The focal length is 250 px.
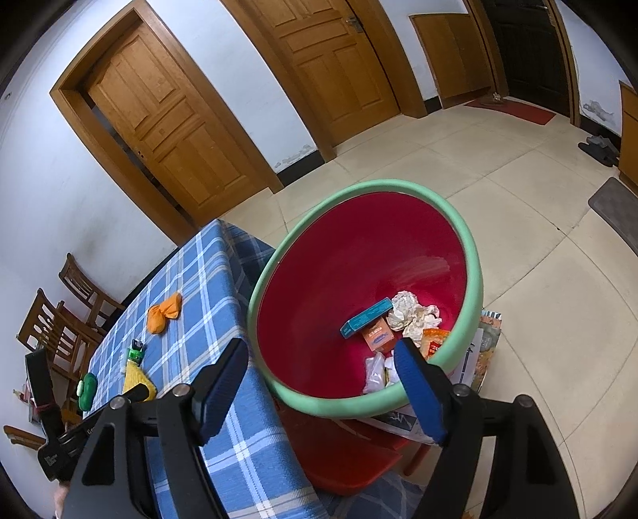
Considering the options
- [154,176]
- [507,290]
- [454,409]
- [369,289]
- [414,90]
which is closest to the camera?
[454,409]

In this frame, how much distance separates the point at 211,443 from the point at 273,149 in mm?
1718

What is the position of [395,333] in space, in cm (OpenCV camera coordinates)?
(12.9, 9.6, 39.7)

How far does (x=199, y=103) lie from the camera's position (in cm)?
125.3

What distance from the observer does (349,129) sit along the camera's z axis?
5.740 ft

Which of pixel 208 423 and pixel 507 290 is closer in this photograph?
pixel 208 423

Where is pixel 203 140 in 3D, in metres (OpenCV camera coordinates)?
(-0.890, -1.041, 1.501)

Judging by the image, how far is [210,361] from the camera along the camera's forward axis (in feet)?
0.665

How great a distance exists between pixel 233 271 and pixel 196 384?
0.833 feet

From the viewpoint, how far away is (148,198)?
4.819ft

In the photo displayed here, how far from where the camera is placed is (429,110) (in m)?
1.540

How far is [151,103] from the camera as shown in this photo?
1.154 m

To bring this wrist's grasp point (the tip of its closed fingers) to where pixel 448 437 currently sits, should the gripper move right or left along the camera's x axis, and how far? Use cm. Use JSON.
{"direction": "right", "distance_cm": 3.8}

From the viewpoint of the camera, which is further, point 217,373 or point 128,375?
point 128,375

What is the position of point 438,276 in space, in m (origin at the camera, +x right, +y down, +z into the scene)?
(0.173, -0.001, 0.328)

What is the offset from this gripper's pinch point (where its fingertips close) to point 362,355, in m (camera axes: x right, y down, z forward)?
(0.071, 0.097, 0.268)

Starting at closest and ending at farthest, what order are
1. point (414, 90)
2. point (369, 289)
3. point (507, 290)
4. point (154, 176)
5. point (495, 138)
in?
point (369, 289) < point (507, 290) < point (495, 138) < point (414, 90) < point (154, 176)

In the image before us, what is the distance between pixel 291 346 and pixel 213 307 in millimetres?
114

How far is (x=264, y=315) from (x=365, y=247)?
16.9 cm

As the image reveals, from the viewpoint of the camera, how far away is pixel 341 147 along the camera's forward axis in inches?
68.85

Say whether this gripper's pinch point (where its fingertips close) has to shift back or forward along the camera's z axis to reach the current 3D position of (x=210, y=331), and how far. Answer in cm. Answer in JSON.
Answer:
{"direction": "forward", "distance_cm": 10.0}

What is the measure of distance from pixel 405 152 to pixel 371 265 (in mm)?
1296

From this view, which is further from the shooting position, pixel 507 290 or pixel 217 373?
pixel 507 290

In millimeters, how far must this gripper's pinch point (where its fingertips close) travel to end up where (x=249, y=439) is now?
92

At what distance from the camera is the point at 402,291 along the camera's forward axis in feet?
1.341

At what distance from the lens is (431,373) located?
0.081 m

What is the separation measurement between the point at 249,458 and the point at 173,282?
0.315m
